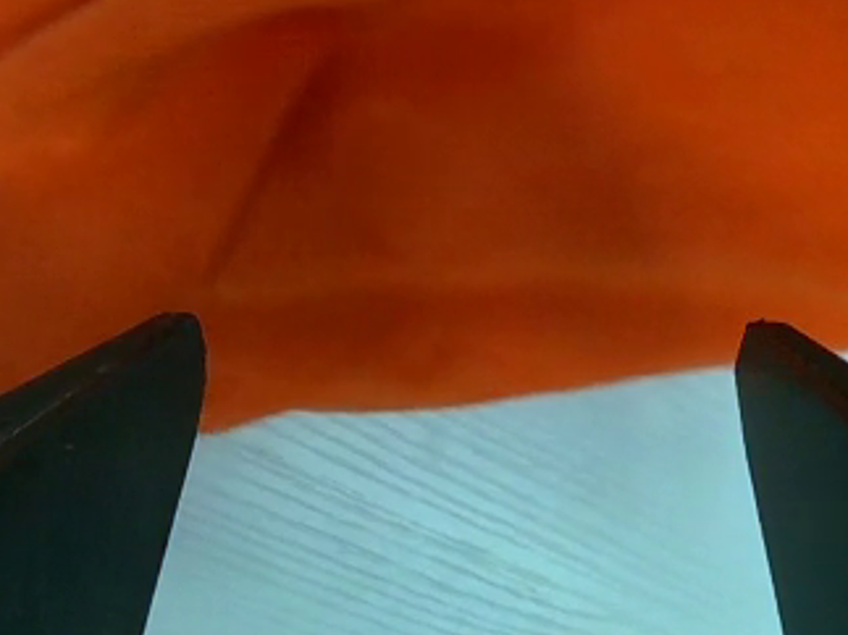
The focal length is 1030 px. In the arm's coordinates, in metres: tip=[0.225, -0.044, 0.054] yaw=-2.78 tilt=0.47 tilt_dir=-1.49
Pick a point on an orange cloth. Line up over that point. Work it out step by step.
Orange cloth: at (500, 87)
Going straight down, the gripper lands at: (446, 242)
Error right in the image ≈ 0.009 m
Error up in the image ≈ 0.027 m
Image right, in the arm's axes = (cos(yaw), sin(yaw)) = (cos(-2.78), sin(-2.78)) = (-0.935, -0.354)
Image up, in the arm's axes = (-sin(yaw), cos(yaw)) = (0.354, -0.935)
Move = error right × image right + error up × image up = 0.009 × (-0.935, -0.354) + 0.027 × (0.354, -0.935) = (0.001, -0.028) m
New position = tip + move = (0.225, -0.044) + (0.001, -0.028) = (0.226, -0.072) m
Length of the move = √(0.001² + (-0.028)²) = 0.028 m
Lined up before moving (within 0.02 m)? 0.028 ≥ 0.02, so no
